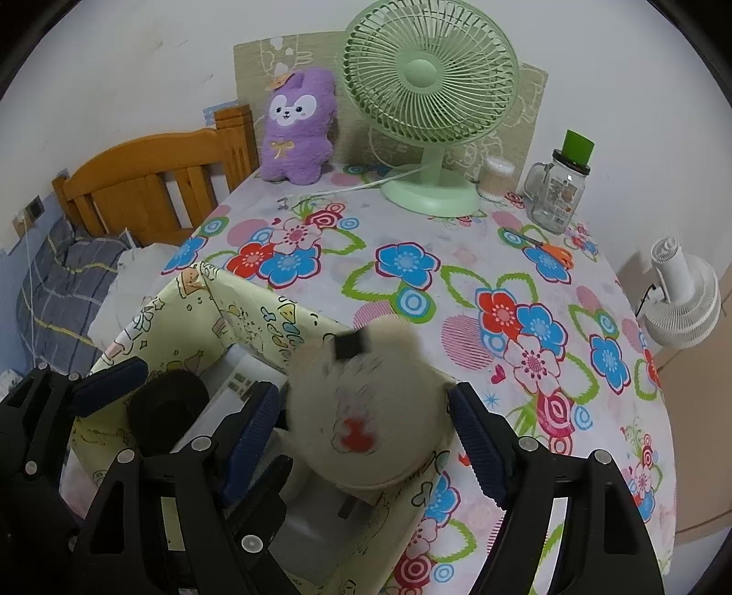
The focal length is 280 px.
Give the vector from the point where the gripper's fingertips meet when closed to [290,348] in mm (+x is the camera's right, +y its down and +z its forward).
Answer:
(-46, -15, 40)

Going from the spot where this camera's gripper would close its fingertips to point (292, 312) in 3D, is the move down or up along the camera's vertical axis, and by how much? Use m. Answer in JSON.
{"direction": "up", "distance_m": 0.037}

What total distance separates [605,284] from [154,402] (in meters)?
0.567

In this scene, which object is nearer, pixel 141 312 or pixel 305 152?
pixel 141 312

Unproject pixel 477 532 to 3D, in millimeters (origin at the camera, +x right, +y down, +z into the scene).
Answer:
(84, 161, 148)

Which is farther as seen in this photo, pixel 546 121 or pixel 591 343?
pixel 546 121

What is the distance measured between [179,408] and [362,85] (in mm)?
374

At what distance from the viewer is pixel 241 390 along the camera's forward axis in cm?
18.6

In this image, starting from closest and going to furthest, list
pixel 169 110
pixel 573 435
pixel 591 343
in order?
1. pixel 573 435
2. pixel 591 343
3. pixel 169 110

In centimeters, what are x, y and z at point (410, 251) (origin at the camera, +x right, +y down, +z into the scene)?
(5.7, -7.6, 33.7)

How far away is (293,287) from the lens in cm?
29.1

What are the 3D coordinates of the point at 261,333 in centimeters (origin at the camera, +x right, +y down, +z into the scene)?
(-6.7, 1.3, 17.7)

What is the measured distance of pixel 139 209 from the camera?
582 millimetres

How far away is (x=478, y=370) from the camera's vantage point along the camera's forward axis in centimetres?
23.5

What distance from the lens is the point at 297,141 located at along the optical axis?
15.33 inches

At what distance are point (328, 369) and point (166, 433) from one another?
0.140 m

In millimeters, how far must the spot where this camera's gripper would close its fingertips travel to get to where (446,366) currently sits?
130

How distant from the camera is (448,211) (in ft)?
1.278

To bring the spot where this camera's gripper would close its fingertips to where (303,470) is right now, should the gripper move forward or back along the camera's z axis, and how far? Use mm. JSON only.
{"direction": "forward", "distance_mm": 29}

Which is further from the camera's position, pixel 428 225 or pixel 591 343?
pixel 428 225

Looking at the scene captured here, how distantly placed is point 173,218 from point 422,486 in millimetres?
854

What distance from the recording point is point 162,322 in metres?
0.155

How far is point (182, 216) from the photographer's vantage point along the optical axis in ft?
2.087

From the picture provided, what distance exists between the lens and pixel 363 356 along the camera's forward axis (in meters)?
0.120

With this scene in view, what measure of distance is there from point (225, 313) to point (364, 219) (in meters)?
0.249

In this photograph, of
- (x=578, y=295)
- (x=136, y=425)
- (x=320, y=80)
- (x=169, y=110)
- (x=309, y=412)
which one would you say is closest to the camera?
(x=309, y=412)

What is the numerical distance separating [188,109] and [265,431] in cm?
68.8
